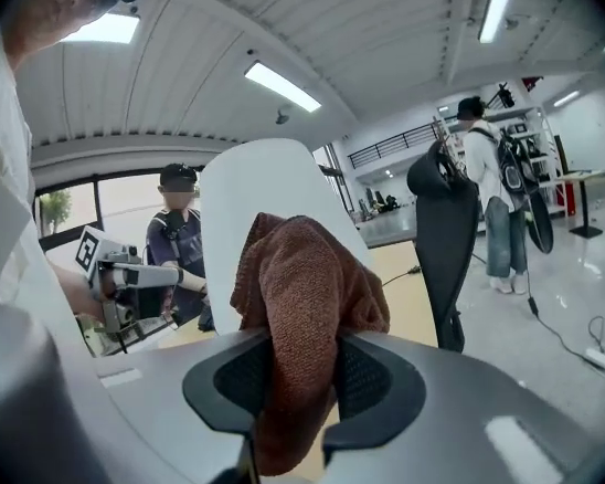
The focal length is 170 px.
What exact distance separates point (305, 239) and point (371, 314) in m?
0.072

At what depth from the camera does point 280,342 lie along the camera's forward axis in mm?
84

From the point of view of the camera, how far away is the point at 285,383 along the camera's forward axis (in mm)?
77

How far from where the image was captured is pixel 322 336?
0.267ft

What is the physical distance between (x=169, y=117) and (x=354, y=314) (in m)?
2.688

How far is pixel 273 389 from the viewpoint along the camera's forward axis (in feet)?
0.263

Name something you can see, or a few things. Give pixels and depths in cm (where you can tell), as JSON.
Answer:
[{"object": "shade", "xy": [271, 180]}, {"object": "cloth", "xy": [303, 297], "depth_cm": 8.7}]

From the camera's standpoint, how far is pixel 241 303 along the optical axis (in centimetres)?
10.7

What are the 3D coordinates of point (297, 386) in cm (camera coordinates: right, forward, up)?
(-0.3, 7.5, -8.0)

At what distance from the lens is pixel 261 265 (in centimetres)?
10.5

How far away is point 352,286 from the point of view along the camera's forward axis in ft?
0.343

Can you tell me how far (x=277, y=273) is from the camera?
3.74 inches

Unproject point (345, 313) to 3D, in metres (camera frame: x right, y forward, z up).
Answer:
(0.028, 0.105, -0.048)

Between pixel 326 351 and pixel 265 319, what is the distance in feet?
0.143
